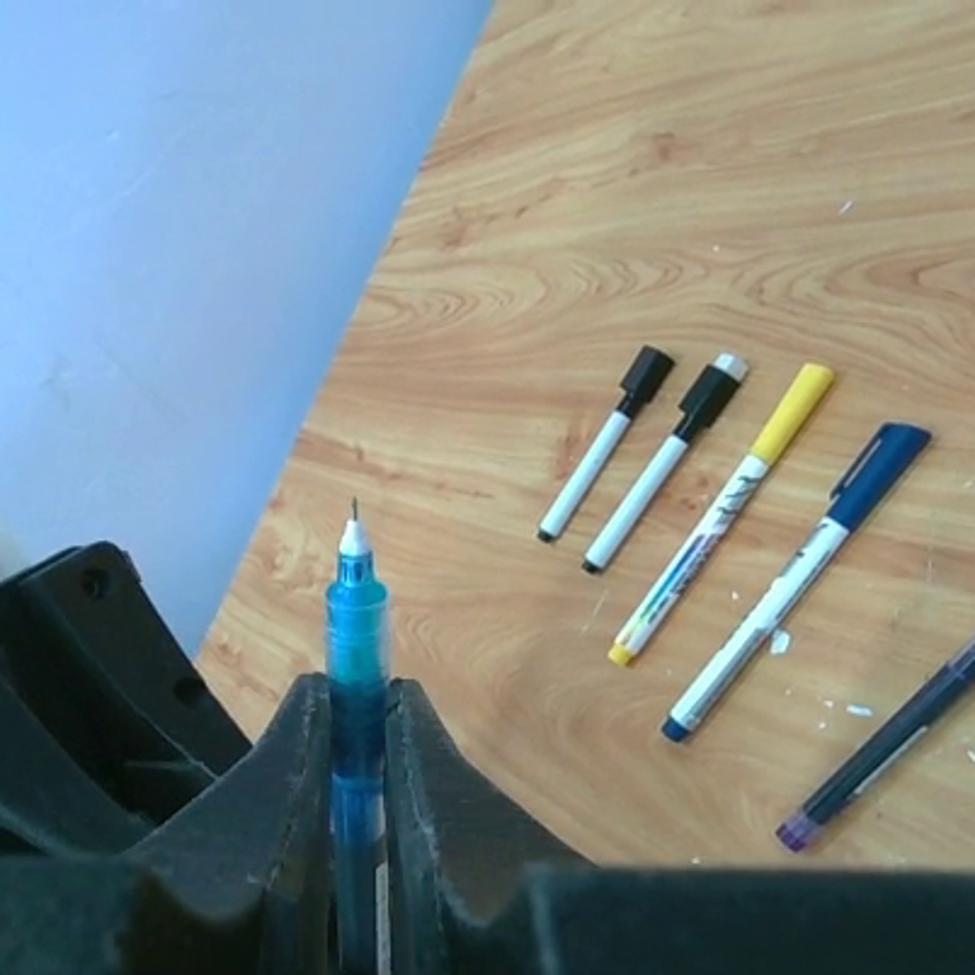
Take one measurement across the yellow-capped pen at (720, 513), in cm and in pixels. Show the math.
Physical span ≈ 14.0 cm
Edge pixels: (617, 661), (823, 367)
Apparent span = √((823 - 617)² + (661 - 367)²) = 359 px
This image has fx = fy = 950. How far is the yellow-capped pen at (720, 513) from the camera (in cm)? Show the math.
Distance from the camera = focal length · physical span / apparent span = 950 · 14.0 / 359 = 37.0 cm
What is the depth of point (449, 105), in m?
0.758
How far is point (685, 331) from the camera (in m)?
0.444
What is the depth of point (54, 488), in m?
0.734
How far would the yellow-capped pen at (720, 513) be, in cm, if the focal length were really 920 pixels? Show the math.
Distance from the camera = focal length · physical span / apparent span = 920 · 14.0 / 359 = 35.9 cm
